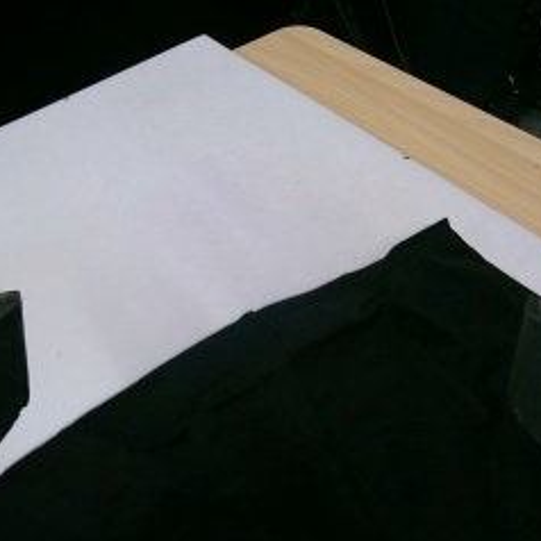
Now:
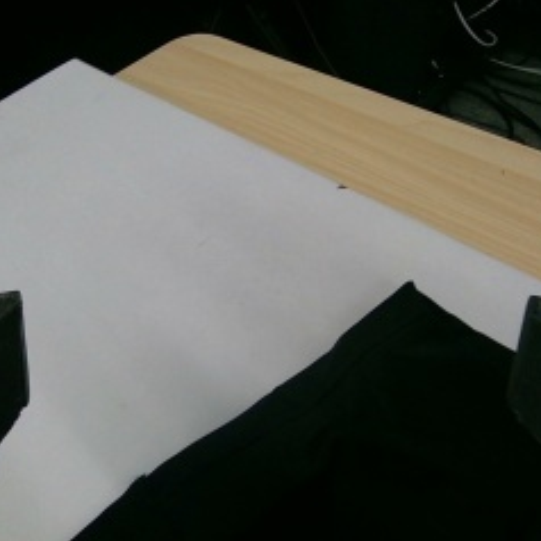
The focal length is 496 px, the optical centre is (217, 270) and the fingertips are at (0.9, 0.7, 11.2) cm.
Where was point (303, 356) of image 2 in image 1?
[351, 264]
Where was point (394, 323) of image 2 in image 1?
[427, 244]
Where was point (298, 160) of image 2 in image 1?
[374, 136]
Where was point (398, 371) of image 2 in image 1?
[426, 272]
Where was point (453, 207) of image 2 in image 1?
[490, 186]
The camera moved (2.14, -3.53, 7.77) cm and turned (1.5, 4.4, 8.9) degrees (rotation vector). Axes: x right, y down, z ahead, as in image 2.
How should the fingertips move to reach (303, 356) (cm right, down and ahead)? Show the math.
Match in image 1: (351, 264)
Lens distortion: small
Without the rotation = (351, 264) rotated by (-1.5, -4.4, -8.9) degrees = (309, 260)
Parallax in y = 260 - 356 = -96 px
Pixels from centre = 260 - 270 = -10 px
Depth = (focal length × move down - pixels from centre × move ahead) / parallax = (496 × (-3.53) - (-10) × 7.77) / (-96) = (-1750.88 - (-77.7)) / (-96) = -1673.18 / (-96) = 17.4 cm
Right of the camera = (x - centre x) × depth / focal length = (303 - 217) × 17.4 / 496 = 3.0 cm
Down from the camera = (y - centre y) × depth / focal length = (356 - 270) × 17.4 / 496 = 3.0 cm
Offset = (right, down, depth) - fingertips = (3.0, 3.0, 17.4) - (0.9, 0.7, 11.2) = (2.1, 2.3, 6.2) cm
Between the fingers? no
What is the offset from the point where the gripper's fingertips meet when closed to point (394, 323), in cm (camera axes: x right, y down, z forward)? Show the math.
Match in image 1: (427, 244)
Lens distortion: small
Without the rotation = (427, 244) rotated by (-1.5, -4.4, -8.9) degrees = (378, 229)
Parallax in y = 229 - 323 = -94 px
Pixels from centre = 229 - 270 = -41 px
Depth = (focal length × move down - pixels from centre × move ahead) / parallax = (496 × (-3.53) - (-41) × 7.77) / (-94) = (-1750.88 - (-318.57)) / (-94) = -1432.31 / (-94) = 15.2 cm
Right of the camera = (x - centre x) × depth / focal length = (394 - 217) × 15.2 / 496 = 5.4 cm
Down from the camera = (y - centre y) × depth / focal length = (323 - 270) × 15.2 / 496 = 1.6 cm
Offset = (right, down, depth) - fingertips = (5.4, 1.6, 15.2) - (0.9, 0.7, 11.2) = (4.5, 0.9, 4.0) cm
Between the fingers? no
